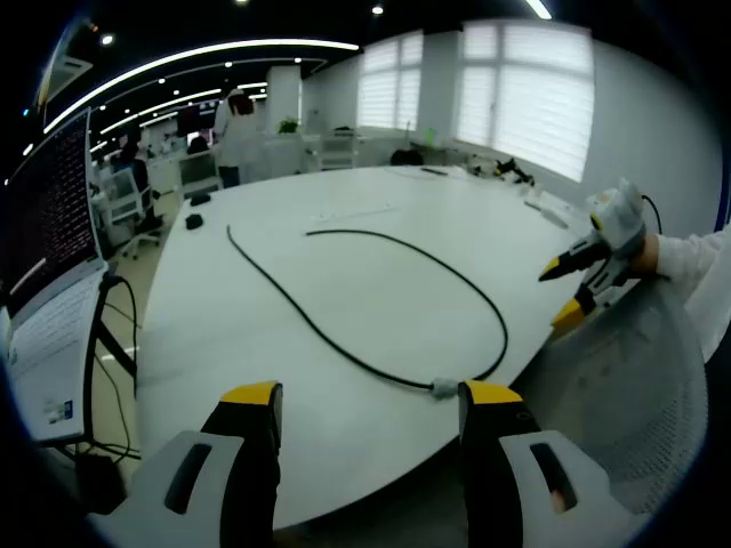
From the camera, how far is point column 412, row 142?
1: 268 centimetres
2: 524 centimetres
1: 268 centimetres
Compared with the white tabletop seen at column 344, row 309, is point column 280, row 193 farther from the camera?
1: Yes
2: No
1: Yes
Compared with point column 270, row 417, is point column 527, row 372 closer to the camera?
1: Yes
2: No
2: No
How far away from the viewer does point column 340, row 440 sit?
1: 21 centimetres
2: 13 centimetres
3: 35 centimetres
1: 21 centimetres
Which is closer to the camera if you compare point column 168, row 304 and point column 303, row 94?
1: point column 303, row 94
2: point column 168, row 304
2: point column 168, row 304
